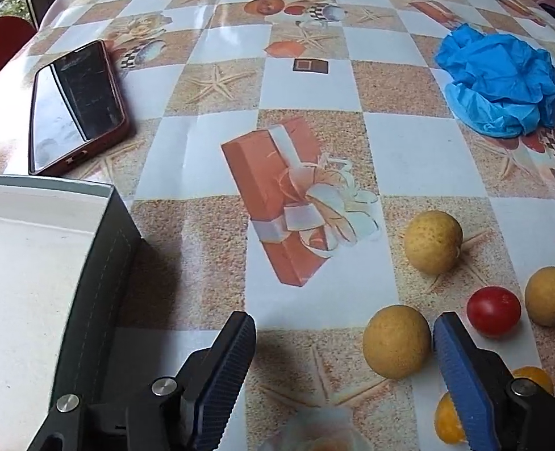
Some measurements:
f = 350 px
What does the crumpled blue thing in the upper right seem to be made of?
It looks like thin plastic or rubbery material.
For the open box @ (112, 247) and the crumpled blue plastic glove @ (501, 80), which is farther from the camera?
I think the crumpled blue plastic glove.
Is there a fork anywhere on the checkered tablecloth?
No, there is no fork in view.
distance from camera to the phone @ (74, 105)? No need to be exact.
It's roughly 212 mm from the lens.
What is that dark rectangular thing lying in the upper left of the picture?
A phone
